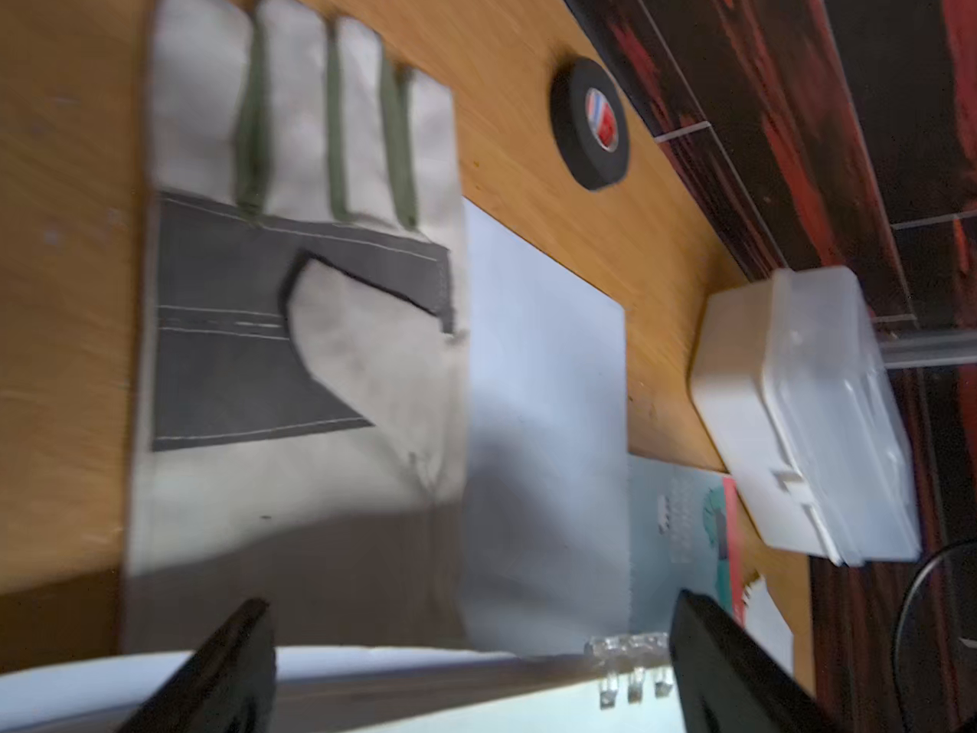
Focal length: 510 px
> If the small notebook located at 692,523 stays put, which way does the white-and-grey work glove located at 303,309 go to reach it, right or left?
right
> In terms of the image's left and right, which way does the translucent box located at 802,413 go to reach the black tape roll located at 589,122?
left
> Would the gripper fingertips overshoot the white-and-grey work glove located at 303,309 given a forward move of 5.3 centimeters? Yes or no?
no
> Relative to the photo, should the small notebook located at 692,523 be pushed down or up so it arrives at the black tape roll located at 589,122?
up
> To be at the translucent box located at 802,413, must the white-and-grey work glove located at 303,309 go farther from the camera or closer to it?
farther
